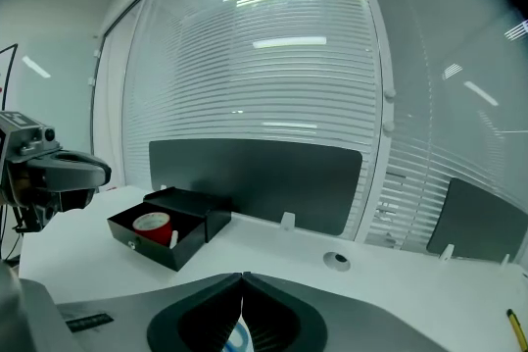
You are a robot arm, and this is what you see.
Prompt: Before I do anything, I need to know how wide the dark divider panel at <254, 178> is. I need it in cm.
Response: Best guess: 23.2 centimeters.

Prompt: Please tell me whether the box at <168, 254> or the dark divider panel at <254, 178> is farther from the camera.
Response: The dark divider panel is the more distant one.

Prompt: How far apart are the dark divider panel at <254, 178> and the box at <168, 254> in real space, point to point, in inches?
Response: It's about 11.8 inches.

